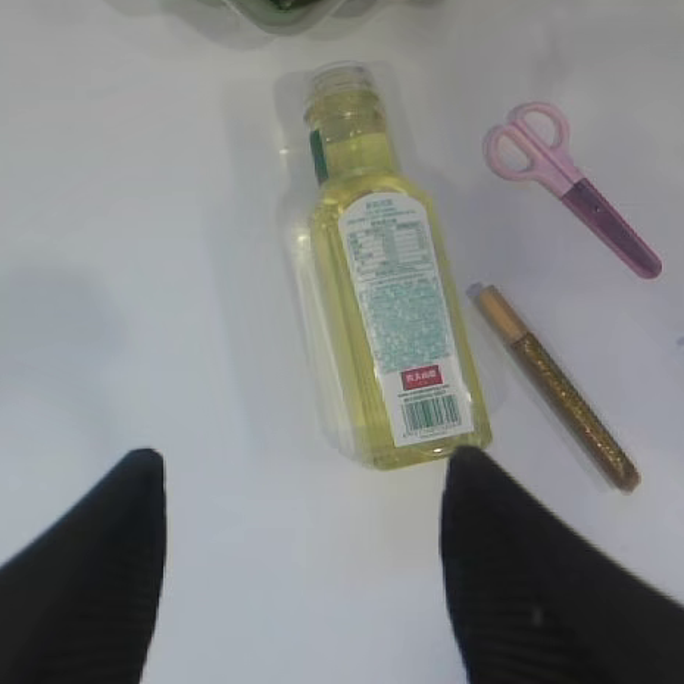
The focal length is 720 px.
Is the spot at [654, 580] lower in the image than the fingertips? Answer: Yes.
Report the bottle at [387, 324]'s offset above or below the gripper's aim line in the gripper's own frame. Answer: 54 mm down.
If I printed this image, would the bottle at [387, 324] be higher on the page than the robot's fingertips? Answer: Yes.
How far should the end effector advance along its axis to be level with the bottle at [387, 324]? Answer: 207 mm.
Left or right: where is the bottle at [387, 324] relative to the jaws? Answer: Right.
